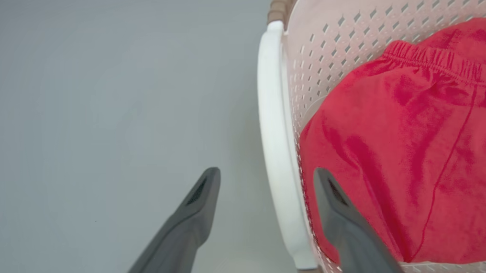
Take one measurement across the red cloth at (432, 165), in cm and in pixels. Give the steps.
True span ≈ 17.1 cm
Opposite edges: (432, 36), (432, 261)
Apparent span = 261 - 36 = 225 px
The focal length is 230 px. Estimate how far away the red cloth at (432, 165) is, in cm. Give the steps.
Distance from the camera = focal length · true span / apparent span = 230 · 17.1 / 225 = 17.5 cm
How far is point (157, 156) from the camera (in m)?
0.26
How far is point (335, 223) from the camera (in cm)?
8.2
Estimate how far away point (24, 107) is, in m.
0.29
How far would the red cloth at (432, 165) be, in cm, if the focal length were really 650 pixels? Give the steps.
Distance from the camera = focal length · true span / apparent span = 650 · 17.1 / 225 = 49.4 cm
